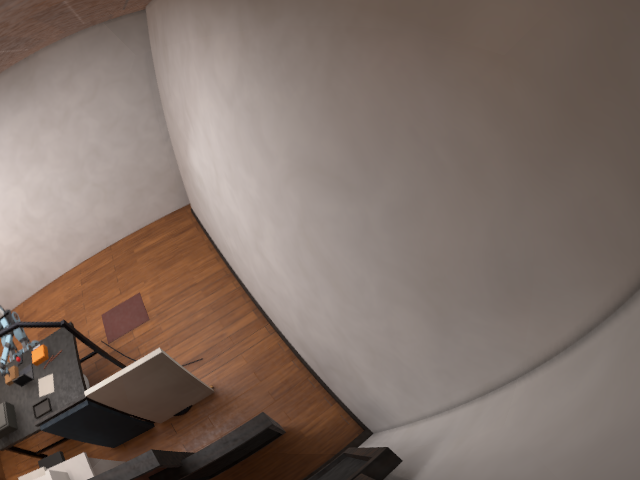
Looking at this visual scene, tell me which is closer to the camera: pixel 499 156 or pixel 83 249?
pixel 499 156

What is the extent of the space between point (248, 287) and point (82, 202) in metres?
2.920

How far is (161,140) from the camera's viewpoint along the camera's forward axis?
133.93 inches

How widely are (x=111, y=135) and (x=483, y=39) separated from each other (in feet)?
13.629

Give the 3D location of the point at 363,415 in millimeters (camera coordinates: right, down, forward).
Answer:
(378, 1526, 2016)

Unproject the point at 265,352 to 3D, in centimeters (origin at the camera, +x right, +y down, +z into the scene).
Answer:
(-59.1, 121.9, 274.9)

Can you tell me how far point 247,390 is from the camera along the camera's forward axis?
243.9 cm

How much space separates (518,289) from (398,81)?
0.541 meters

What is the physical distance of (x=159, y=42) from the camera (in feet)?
6.174

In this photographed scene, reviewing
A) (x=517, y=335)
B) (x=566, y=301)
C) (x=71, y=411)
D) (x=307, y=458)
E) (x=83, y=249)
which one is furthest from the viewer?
(x=83, y=249)

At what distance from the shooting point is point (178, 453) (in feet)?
3.815

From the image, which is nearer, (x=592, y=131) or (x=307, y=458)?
(x=592, y=131)

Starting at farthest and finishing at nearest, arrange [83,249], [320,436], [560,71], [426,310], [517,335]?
[83,249] → [320,436] → [426,310] → [517,335] → [560,71]

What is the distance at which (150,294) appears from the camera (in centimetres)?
312.9

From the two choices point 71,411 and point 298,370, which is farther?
point 298,370

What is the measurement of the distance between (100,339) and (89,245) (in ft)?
5.627

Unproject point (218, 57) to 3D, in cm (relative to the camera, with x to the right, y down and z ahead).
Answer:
(-51.2, -92.0, 109.7)

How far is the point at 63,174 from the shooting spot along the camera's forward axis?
8.271 feet

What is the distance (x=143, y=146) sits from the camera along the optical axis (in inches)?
127.93

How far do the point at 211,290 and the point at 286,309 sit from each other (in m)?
1.564

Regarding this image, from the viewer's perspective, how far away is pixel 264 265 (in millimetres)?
2043

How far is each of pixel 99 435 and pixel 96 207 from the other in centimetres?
318.6

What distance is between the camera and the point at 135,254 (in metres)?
3.576
